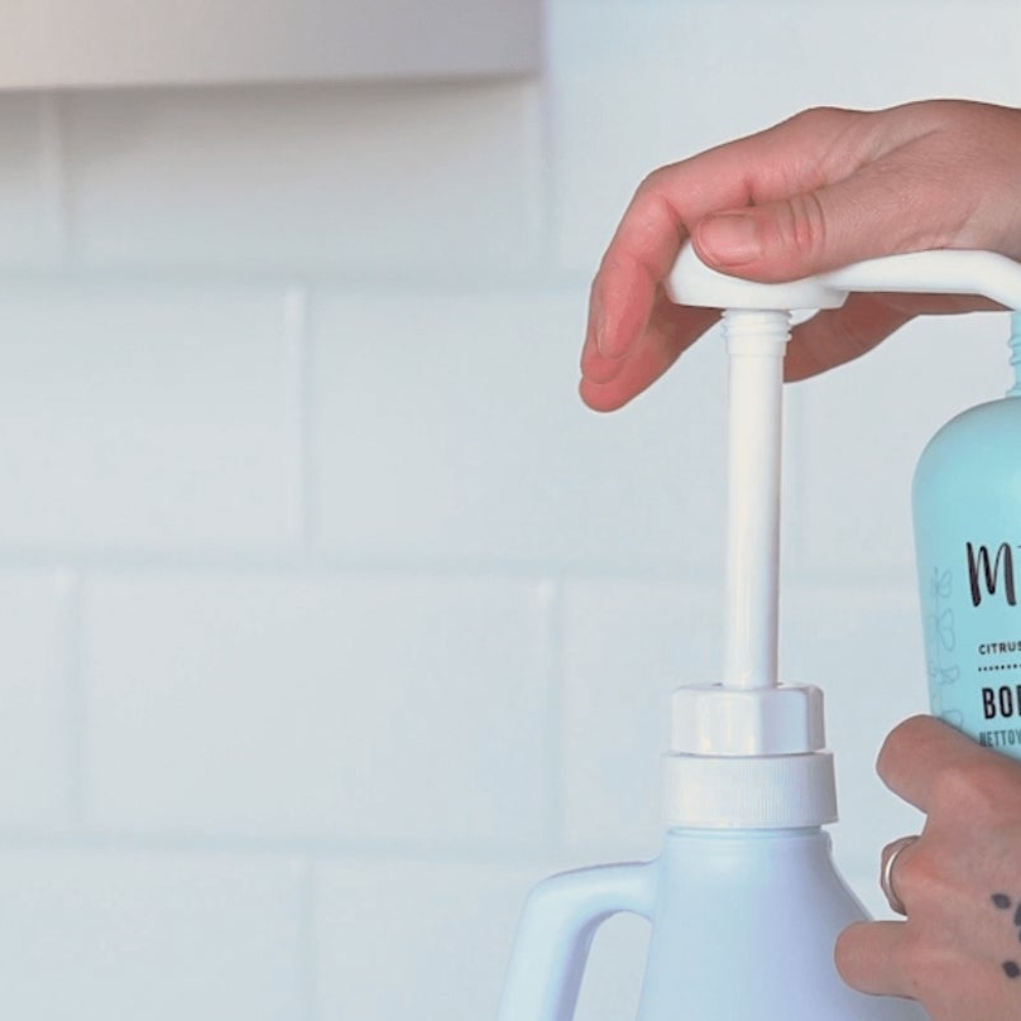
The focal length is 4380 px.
So how far away from us is the pump dispenser tube at (x=756, y=493) in this picture?
1.05 m
Along the viewing direction, how far away is the white pump nozzle at (x=752, y=701)?
1.04 m
If I'm looking through this camera, how far away is pixel (x=210, y=501)?
1.36 m
So how far is pixel (x=403, y=216) from the pump dispenser tube at (x=756, y=493)?
0.33 m
Estimate the real-world distance between pixel (x=210, y=501) and the white pump nozzle at (x=752, y=701).
0.37 m
please estimate depth for pixel (x=403, y=216)
1.33 m
